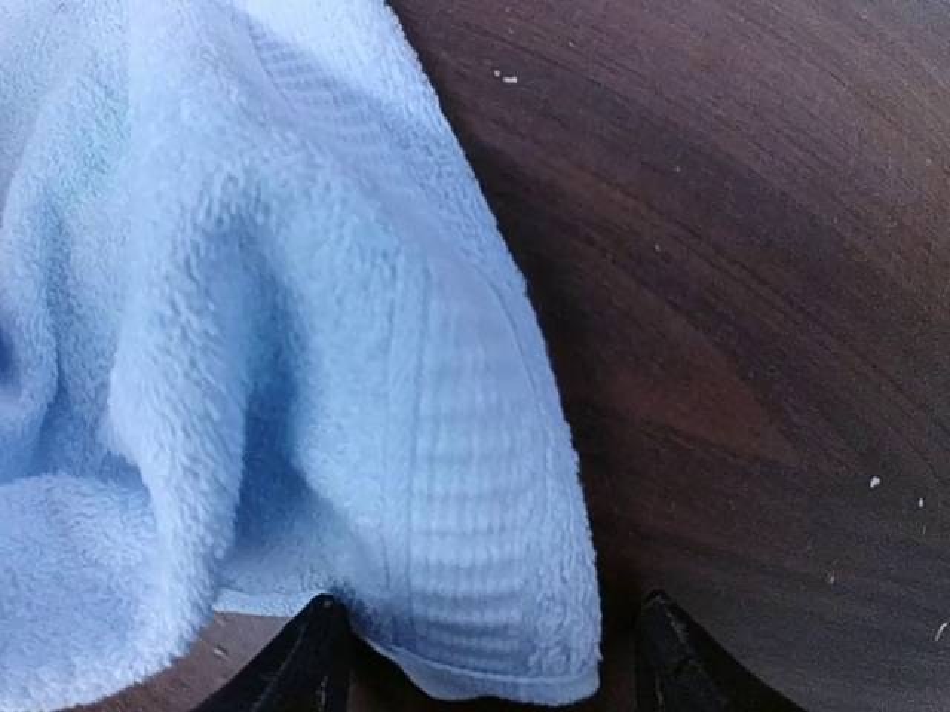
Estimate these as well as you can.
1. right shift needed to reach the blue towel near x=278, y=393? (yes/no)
no
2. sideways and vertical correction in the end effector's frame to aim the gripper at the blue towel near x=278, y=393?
Move 3.8 cm left and 4.7 cm up.
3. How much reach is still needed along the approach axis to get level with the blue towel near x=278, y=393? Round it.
Approx. 1 centimeter.
